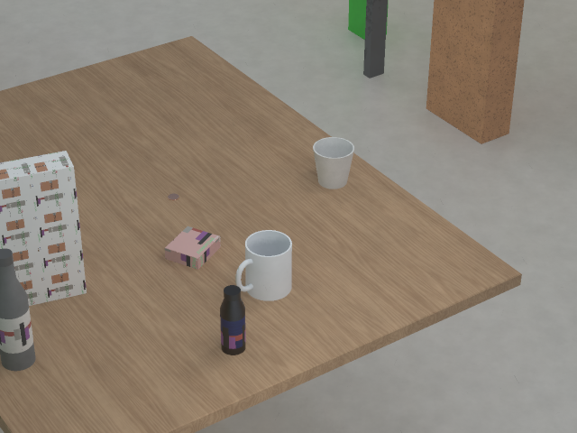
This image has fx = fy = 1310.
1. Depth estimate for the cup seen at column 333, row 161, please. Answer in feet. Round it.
9 ft
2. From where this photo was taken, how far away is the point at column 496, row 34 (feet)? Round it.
13 ft
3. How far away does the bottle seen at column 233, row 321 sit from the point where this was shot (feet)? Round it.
8 ft
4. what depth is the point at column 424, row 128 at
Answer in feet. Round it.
14 ft
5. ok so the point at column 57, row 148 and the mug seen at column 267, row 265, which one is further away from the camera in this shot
The point at column 57, row 148
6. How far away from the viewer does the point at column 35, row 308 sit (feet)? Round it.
8 ft
